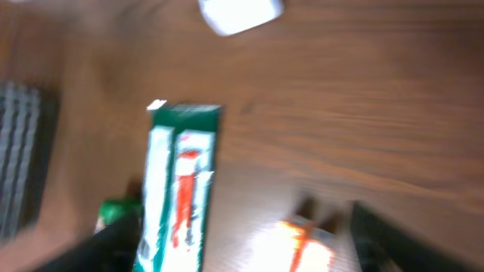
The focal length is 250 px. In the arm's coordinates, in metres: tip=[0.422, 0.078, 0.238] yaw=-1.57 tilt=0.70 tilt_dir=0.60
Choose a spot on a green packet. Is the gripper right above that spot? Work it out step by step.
Green packet: pixel (180, 157)
Going straight down, the gripper lands at: (322, 185)
Error right in the image ≈ -0.219 m
Error up in the image ≈ 0.038 m
Image right, in the arm's axes = (cos(yaw), sin(yaw)) = (cos(-1.57), sin(-1.57)) = (0.001, -1.000)
Image up, in the arm's axes = (-sin(yaw), cos(yaw)) = (1.000, 0.001)
Move = error right · image right + error up · image up = -0.219 · (0.001, -1.000) + 0.038 · (1.000, 0.001) = (0.038, 0.219) m
Goal = tip + move = (0.422, 0.078) + (0.038, 0.219) = (0.460, 0.297) m
Length of the move = √(0.038² + 0.219²) = 0.222 m
Lined up (within 0.02 m)? 0.222 ≥ 0.02, so no
